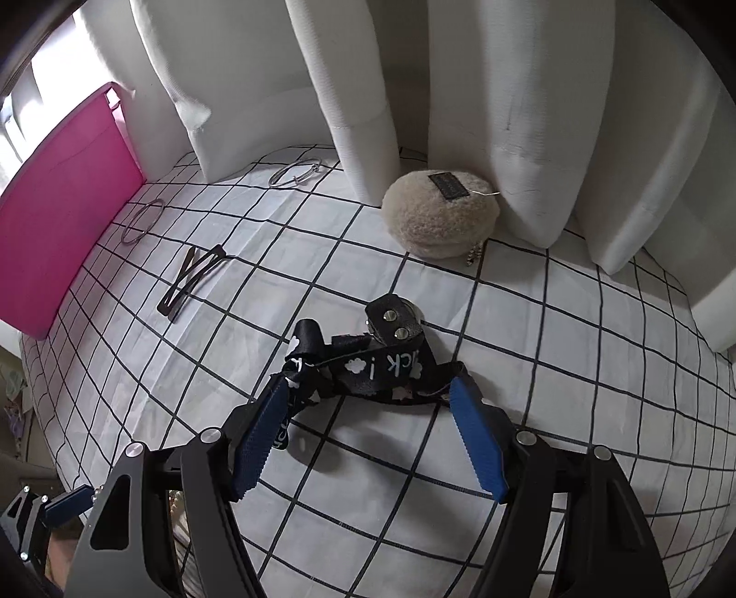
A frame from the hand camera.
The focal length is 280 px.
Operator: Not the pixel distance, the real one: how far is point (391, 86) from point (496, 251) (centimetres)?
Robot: 16.6 centimetres
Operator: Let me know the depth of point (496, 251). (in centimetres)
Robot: 17.2 centimetres
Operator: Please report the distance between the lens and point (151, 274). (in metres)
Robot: 0.198 metres
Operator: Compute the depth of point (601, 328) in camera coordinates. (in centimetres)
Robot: 13.9 centimetres
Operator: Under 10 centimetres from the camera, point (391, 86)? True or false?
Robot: false
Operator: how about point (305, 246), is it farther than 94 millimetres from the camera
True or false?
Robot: true
